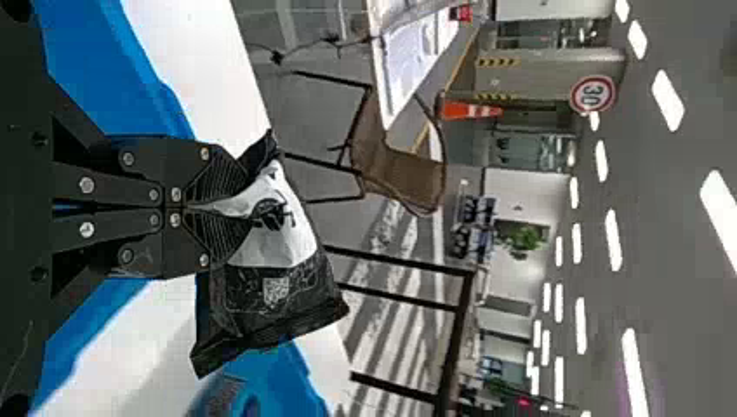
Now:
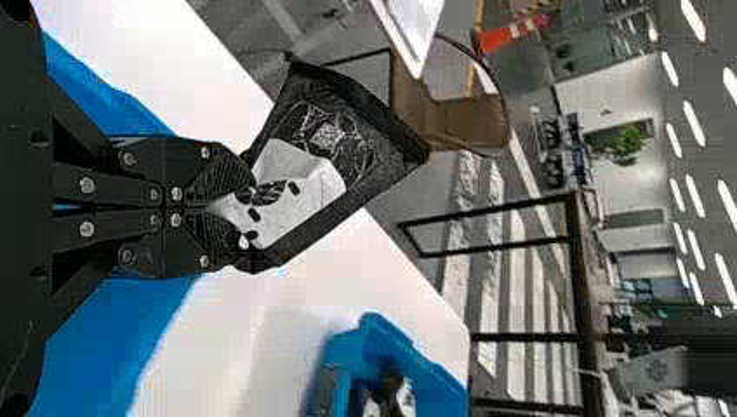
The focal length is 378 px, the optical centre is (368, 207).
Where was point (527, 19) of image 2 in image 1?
[485, 106]
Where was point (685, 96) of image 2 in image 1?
[578, 218]
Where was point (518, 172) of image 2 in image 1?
[432, 234]
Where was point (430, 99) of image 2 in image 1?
[383, 144]
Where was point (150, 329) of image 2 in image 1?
[106, 308]
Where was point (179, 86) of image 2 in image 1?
[196, 76]
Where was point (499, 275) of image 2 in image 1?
[384, 321]
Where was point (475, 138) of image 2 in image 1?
[409, 193]
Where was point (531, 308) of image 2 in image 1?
[400, 359]
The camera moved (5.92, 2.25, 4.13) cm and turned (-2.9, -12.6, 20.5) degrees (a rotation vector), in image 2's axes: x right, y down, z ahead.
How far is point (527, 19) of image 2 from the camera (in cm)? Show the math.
Match in image 1: (485, 106)
Lens distortion: small
Corrected for the turn = (485, 106) rotated by (2.9, 12.6, -20.5) degrees = (532, 21)
Disparity in x = 532 - 527 = 5 px, too small to triangulate
Depth by eye ≈ 423.7 cm
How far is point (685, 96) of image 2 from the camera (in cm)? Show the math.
Match in image 1: (578, 218)
Lens distortion: small
Corrected for the turn = (578, 218) rotated by (2.9, 12.6, -20.5) degrees = (688, 96)
Disparity in x = 688 - 685 = 3 px, too small to triangulate
Depth by eye ≈ 683.3 cm
